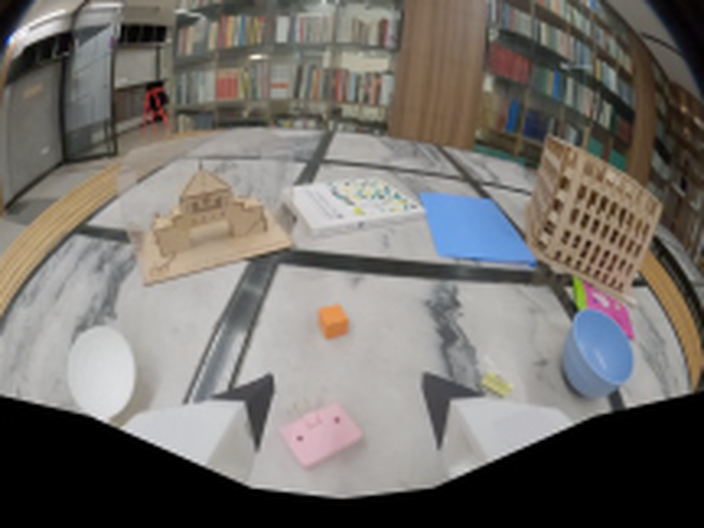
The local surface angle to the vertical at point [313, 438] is 89°.
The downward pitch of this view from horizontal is 36°.
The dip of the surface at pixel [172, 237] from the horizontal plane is 87°.
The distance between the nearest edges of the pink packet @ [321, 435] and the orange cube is 10.5 cm.
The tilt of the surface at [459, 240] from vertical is 87°.
